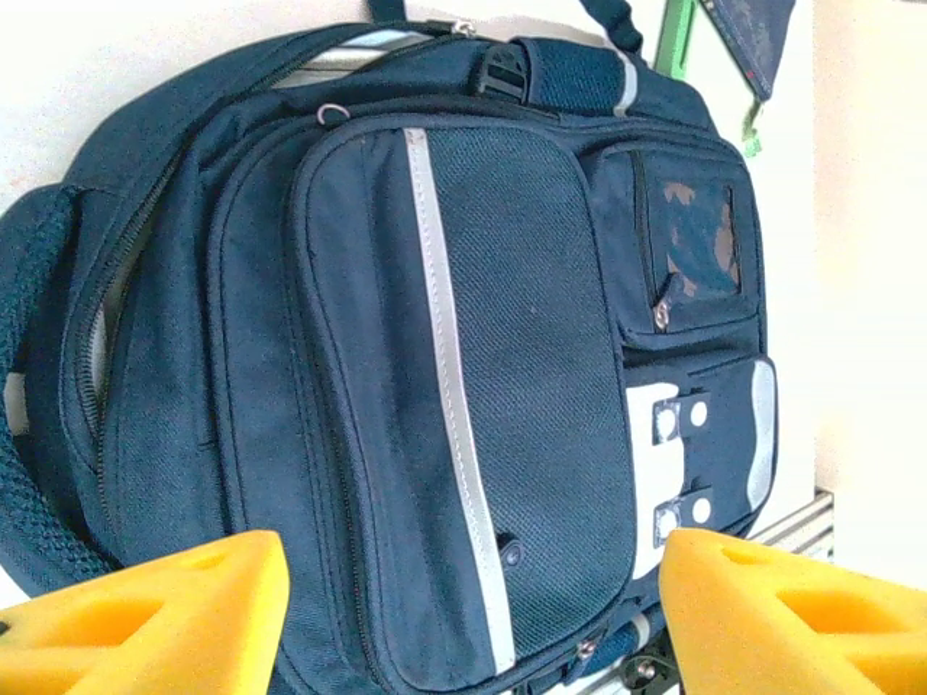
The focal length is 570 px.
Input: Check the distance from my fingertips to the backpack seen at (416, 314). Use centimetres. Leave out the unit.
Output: 13
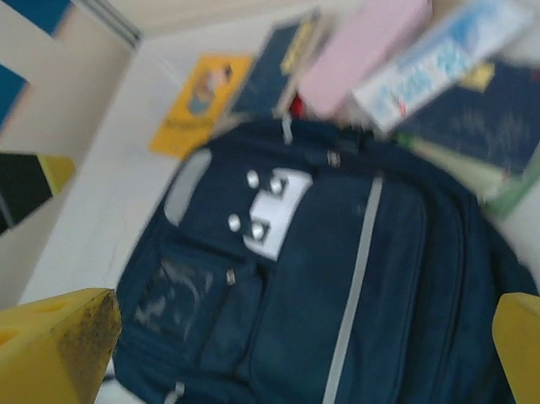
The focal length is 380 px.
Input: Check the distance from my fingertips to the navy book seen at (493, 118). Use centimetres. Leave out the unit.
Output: 39
